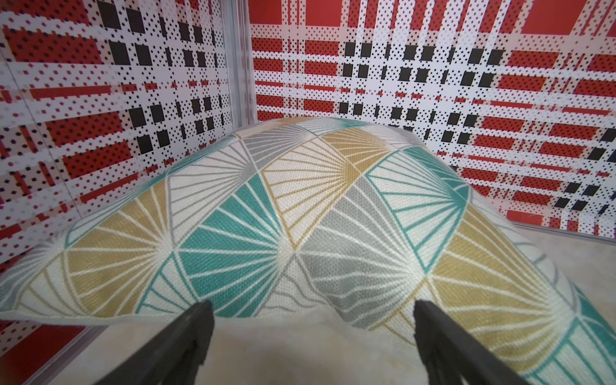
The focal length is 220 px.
The z-distance from the camera to the surface at (121, 255) is 15 cm.
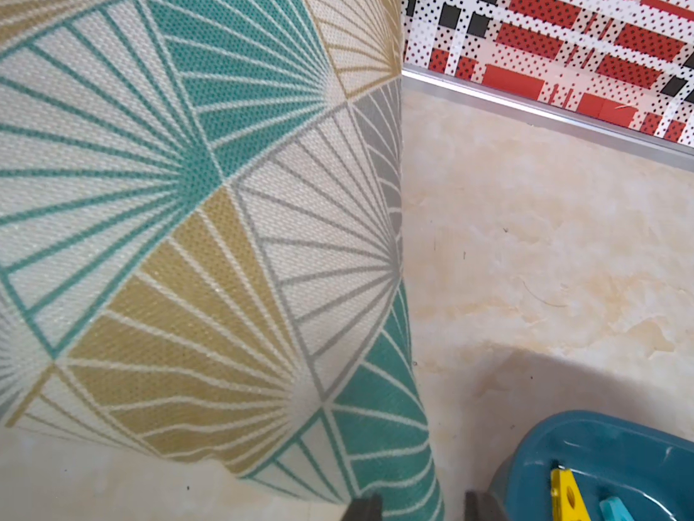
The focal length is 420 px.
The z-distance from the camera to the surface at (261, 432) is 15 cm.
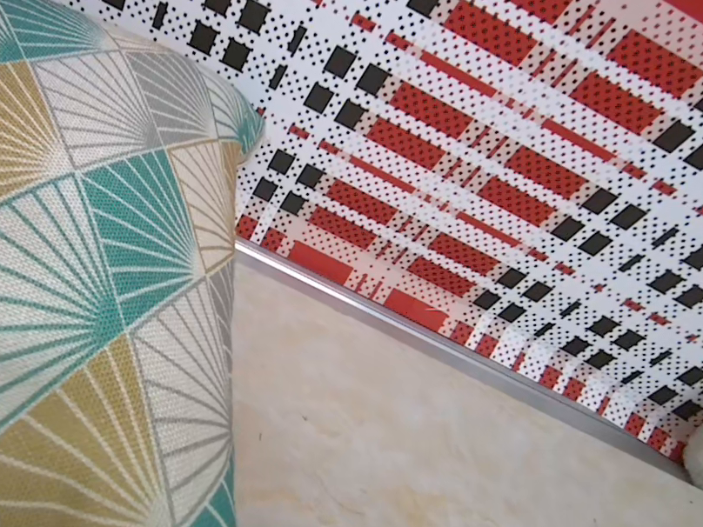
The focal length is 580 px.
The z-distance from the camera to the surface at (245, 242) is 61 cm.
